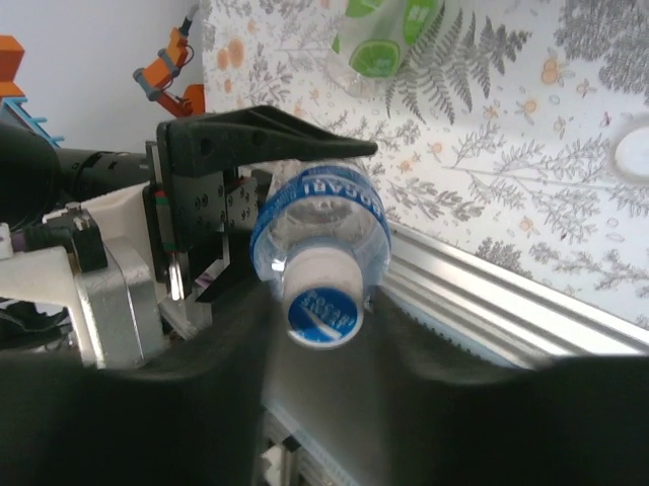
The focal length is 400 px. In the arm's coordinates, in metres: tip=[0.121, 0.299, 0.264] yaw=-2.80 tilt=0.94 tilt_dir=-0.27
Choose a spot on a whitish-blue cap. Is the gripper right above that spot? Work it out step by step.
Whitish-blue cap: pixel (322, 304)
Going straight down, the gripper lands at: (367, 273)
Offset right in the picture ≈ 0.011 m (measured parallel to the ground, though from here the point appears left of the landing spot)
Offset up in the picture ≈ 0.004 m
Picture right, in the arm's axes = (cos(yaw), sin(yaw)) = (cos(-2.80), sin(-2.80)) = (-0.942, -0.335)
Picture up, in the arm's axes = (-sin(yaw), cos(yaw)) = (0.335, -0.942)
Move = offset right × picture right + offset up × picture up = 0.011 × (-0.942, -0.335) + 0.004 × (0.335, -0.942) = (-0.009, -0.007) m
New position = tip + move = (0.121, 0.299) + (-0.009, -0.007) = (0.112, 0.292) m
Distance to move = √((-0.009)² + (-0.007)²) = 0.011 m
Lined up (within 0.02 m)? 0.011 < 0.02, so yes
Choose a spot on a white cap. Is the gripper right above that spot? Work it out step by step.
White cap: pixel (634, 157)
Going straight down, the gripper lands at: (367, 273)
Offset right in the picture ≈ 0.035 m
Offset up in the picture ≈ 0.027 m
Picture right, in the arm's axes = (cos(yaw), sin(yaw)) = (cos(-2.80), sin(-2.80)) = (-0.942, -0.335)
Picture up, in the arm's axes = (-sin(yaw), cos(yaw)) = (0.335, -0.942)
Move = offset right × picture right + offset up × picture up = 0.035 × (-0.942, -0.335) + 0.027 × (0.335, -0.942) = (-0.024, -0.037) m
New position = tip + move = (0.121, 0.299) + (-0.024, -0.037) = (0.097, 0.262) m
Distance to move = √((-0.024)² + (-0.037)²) = 0.044 m
Lined up (within 0.02 m)? 0.044 ≥ 0.02, so no
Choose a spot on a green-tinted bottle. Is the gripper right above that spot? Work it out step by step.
Green-tinted bottle: pixel (385, 41)
Going straight down, the gripper lands at: (367, 273)
Offset right in the picture ≈ -0.147 m (measured parallel to the ground, though from here the point appears right of the landing spot)
Offset up in the picture ≈ 0.105 m
Picture right, in the arm's axes = (cos(yaw), sin(yaw)) = (cos(-2.80), sin(-2.80)) = (-0.942, -0.335)
Picture up, in the arm's axes = (-sin(yaw), cos(yaw)) = (0.335, -0.942)
Move = offset right × picture right + offset up × picture up = -0.147 × (-0.942, -0.335) + 0.105 × (0.335, -0.942) = (0.174, -0.050) m
New position = tip + move = (0.121, 0.299) + (0.174, -0.050) = (0.295, 0.249) m
Distance to move = √(0.174² + (-0.050)²) = 0.181 m
Lined up (within 0.02 m)? 0.181 ≥ 0.02, so no
